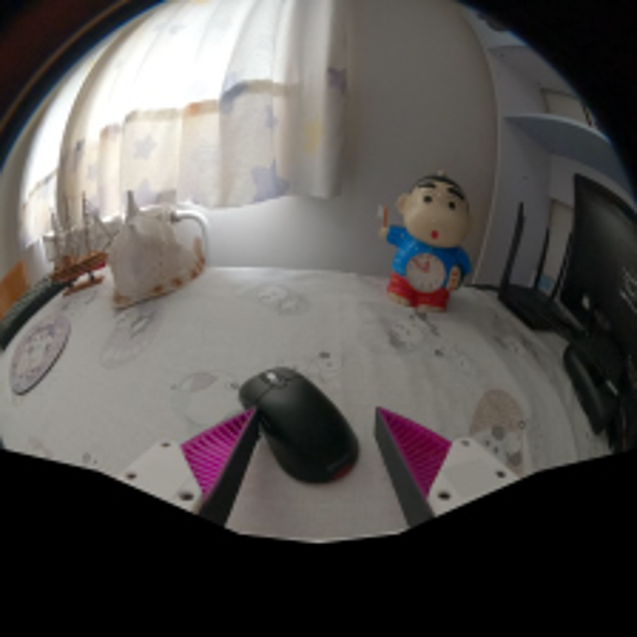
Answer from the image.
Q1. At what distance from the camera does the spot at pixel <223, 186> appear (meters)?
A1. The camera is 0.504 m from the spot at pixel <223, 186>.

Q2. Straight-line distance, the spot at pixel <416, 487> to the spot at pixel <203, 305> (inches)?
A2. I'd say 14.5 in.

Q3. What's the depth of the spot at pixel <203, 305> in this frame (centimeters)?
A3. 35.7 cm or so.

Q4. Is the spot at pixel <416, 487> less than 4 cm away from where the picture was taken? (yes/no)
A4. no

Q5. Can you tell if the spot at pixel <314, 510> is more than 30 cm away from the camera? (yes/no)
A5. no

